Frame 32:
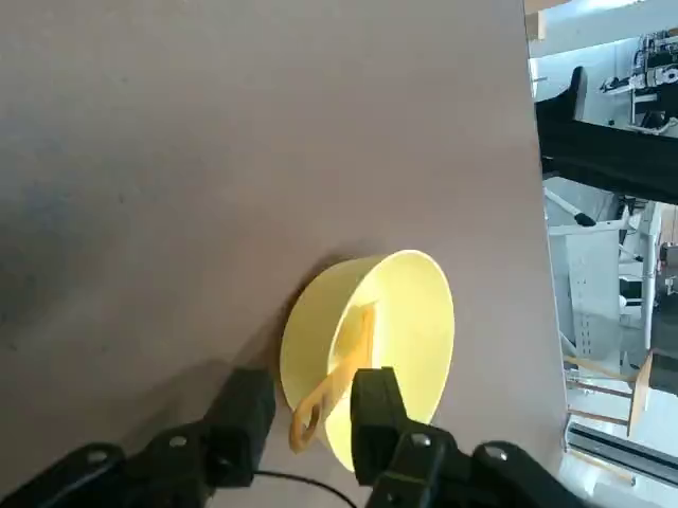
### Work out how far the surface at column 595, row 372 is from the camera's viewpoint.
approx. 251.2 centimeters

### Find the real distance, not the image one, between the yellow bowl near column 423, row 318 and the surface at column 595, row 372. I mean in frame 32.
approx. 279.5 centimeters

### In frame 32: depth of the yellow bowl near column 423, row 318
approx. 26.1 centimeters

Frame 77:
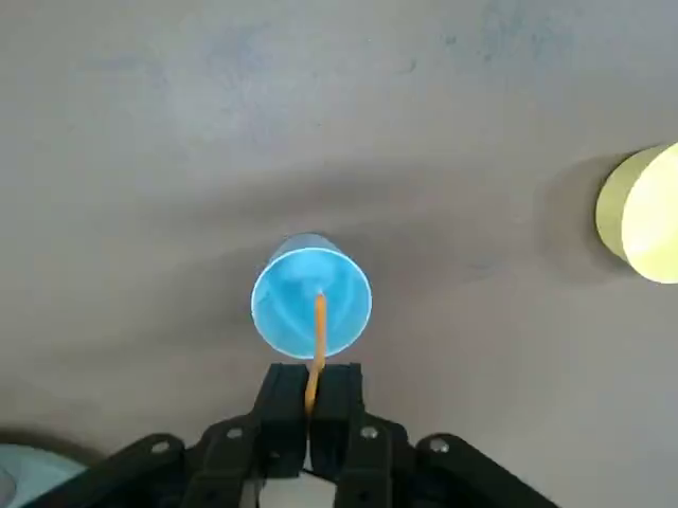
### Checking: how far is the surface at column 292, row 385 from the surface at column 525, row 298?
approx. 30.8 centimeters

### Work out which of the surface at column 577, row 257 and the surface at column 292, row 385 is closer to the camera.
the surface at column 292, row 385

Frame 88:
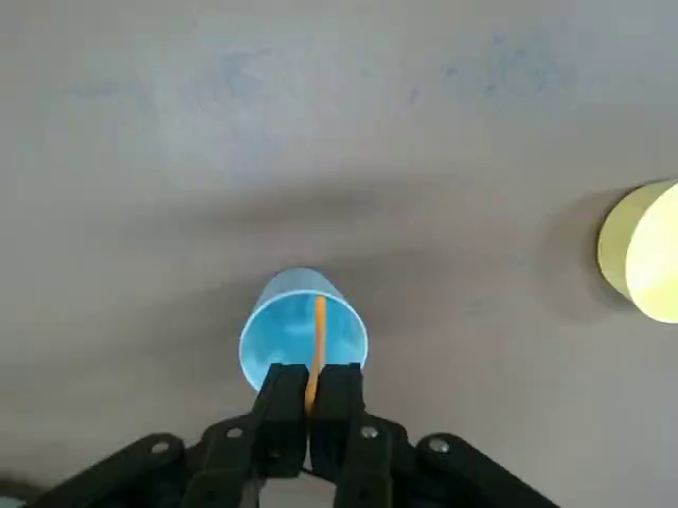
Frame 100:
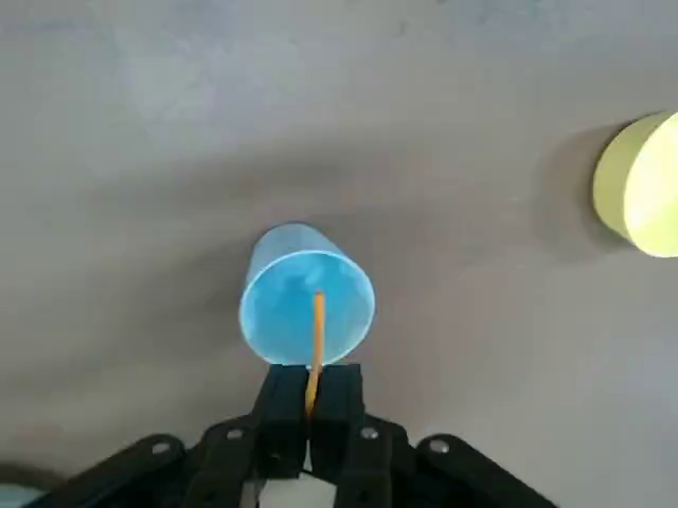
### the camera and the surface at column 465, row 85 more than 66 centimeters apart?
no

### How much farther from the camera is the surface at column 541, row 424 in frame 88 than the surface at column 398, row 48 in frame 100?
11.6 centimeters

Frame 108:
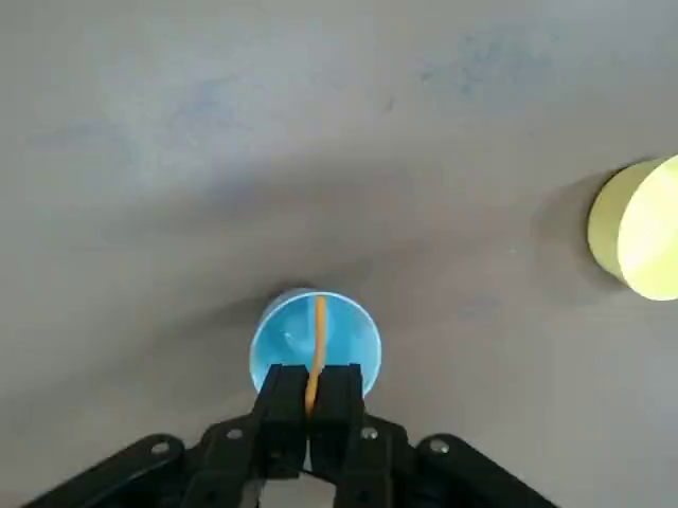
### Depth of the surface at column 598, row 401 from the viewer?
approx. 40.6 centimeters

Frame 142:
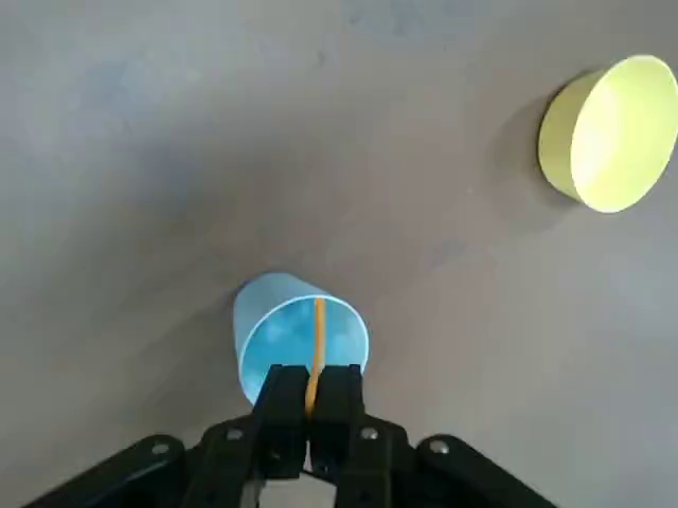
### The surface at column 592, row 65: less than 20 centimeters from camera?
no

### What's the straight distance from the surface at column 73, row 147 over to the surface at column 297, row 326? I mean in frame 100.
approx. 17.9 centimeters

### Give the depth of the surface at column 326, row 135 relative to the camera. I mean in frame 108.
approx. 28.7 centimeters

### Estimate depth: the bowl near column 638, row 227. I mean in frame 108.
approx. 35.7 centimeters

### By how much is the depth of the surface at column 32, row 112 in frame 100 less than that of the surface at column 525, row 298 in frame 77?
13.3 centimeters

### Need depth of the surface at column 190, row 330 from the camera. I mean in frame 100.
approx. 30.5 centimeters

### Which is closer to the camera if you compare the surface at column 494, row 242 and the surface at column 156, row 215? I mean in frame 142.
the surface at column 156, row 215

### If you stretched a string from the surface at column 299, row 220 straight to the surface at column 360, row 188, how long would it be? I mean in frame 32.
approx. 5.3 centimeters

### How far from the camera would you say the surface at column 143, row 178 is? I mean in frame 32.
approx. 15.4 centimeters

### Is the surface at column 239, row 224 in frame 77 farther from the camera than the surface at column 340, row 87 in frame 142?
yes

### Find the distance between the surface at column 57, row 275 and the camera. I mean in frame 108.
approx. 27.4 centimeters

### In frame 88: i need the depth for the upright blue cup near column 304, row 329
approx. 32.0 centimeters

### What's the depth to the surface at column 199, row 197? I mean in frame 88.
approx. 29.0 centimeters

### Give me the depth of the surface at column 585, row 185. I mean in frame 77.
approx. 35.0 centimeters

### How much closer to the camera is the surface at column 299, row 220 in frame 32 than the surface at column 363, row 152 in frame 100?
7.7 centimeters

